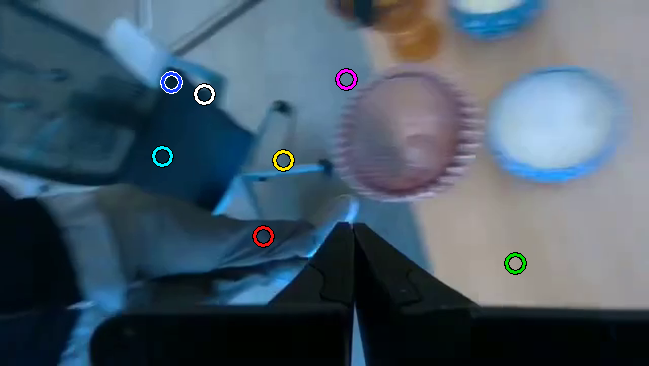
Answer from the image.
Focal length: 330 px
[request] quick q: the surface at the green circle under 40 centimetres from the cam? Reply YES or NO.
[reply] YES.
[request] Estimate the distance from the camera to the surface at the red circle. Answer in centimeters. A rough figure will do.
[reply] 101 centimetres.
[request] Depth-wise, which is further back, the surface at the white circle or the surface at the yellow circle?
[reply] The surface at the yellow circle.
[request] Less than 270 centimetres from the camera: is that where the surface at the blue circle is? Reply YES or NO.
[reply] YES.
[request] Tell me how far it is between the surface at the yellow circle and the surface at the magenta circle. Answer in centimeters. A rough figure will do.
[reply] 46 centimetres.
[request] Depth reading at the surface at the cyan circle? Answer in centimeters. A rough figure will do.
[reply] 113 centimetres.
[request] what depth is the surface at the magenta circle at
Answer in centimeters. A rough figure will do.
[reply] 143 centimetres.
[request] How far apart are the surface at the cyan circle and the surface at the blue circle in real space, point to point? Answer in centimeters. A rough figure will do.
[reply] 26 centimetres.
